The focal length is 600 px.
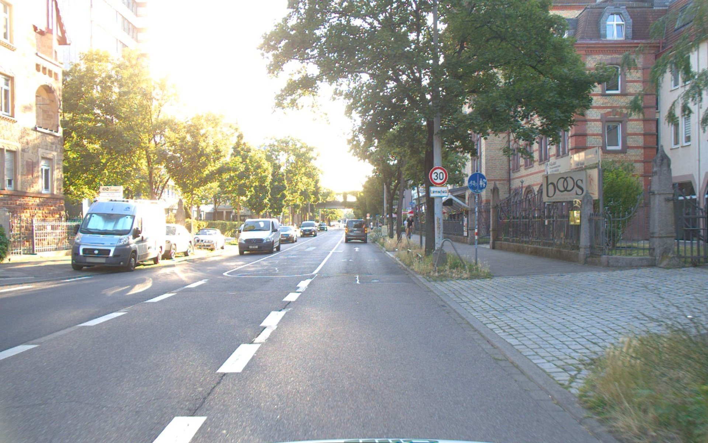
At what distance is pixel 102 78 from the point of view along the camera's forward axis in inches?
1813

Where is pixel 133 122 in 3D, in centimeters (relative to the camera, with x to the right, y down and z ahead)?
(-1720, -690, 4525)

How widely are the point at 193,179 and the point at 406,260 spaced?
16.0 metres

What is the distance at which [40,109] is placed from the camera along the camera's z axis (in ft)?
120

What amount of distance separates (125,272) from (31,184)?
46.6ft

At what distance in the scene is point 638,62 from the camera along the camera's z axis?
888cm

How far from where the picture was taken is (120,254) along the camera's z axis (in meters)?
20.8

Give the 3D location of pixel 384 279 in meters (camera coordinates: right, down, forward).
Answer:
(0.68, 1.60, 16.26)

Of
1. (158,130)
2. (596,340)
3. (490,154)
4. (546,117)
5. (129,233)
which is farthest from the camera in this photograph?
(490,154)

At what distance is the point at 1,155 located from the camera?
96.4ft

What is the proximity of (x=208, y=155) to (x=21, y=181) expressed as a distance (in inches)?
374

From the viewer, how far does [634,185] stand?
2130 centimetres

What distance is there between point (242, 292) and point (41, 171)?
24.9 m

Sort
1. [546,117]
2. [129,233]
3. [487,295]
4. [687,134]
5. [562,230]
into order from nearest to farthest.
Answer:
1. [487,295]
2. [546,117]
3. [562,230]
4. [129,233]
5. [687,134]

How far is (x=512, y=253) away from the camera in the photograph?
23.1m

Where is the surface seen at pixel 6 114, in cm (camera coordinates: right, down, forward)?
(-1782, -496, 3006)

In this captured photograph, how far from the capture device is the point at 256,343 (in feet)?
24.7

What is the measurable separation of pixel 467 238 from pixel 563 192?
13976mm

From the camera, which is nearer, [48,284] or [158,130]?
[48,284]

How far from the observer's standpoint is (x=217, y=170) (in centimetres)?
3389

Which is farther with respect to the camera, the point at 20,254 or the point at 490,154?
the point at 490,154

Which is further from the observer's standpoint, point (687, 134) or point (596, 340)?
point (687, 134)

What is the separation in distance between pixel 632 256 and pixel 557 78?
18.3 feet
